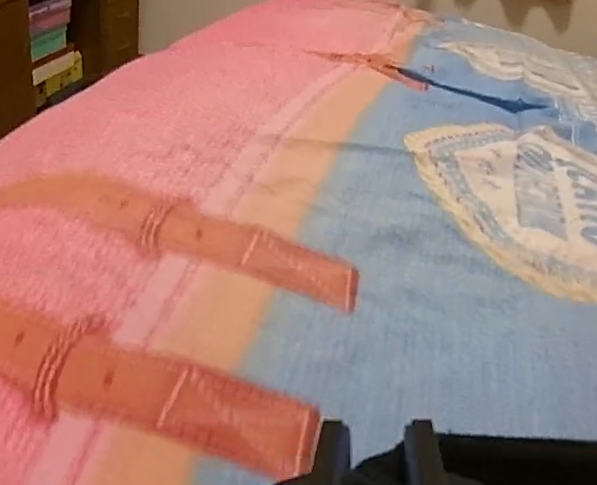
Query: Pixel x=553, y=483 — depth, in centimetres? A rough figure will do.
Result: Roughly 12 centimetres.
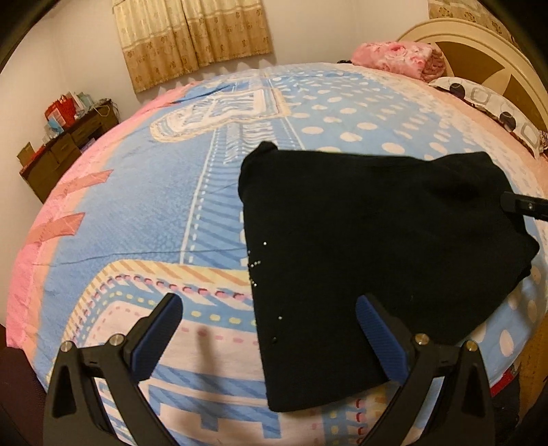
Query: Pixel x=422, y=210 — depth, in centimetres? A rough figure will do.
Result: Roughly 12 centimetres.
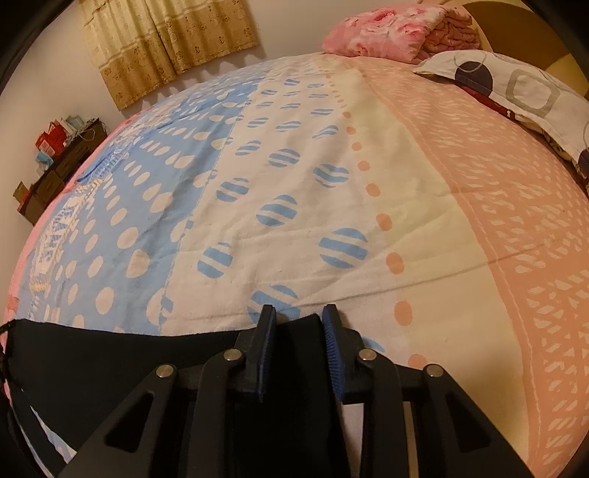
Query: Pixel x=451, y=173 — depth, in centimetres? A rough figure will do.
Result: Roughly 15 centimetres.
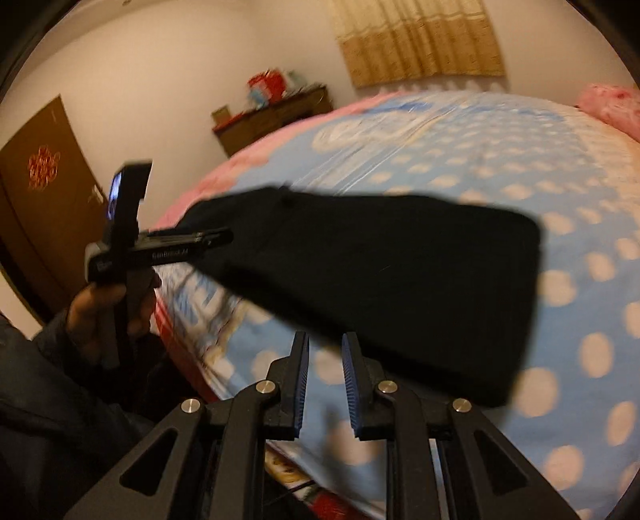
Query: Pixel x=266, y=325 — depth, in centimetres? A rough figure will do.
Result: Roughly 21 centimetres.
